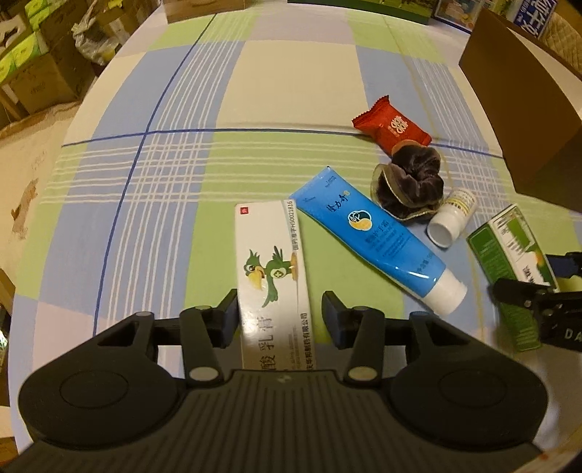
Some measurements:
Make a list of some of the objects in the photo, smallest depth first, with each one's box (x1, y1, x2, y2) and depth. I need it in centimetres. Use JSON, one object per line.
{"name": "green and white box", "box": [235, 200, 315, 370], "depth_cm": 13.6}
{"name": "white pill bottle", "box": [427, 188, 477, 248], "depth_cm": 16.9}
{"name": "brown velvet scrunchie", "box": [371, 140, 444, 221], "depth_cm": 16.9}
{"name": "blue tube", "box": [291, 167, 450, 298], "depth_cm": 17.8}
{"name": "red candy wrapper", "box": [352, 96, 432, 155], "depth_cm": 20.7}

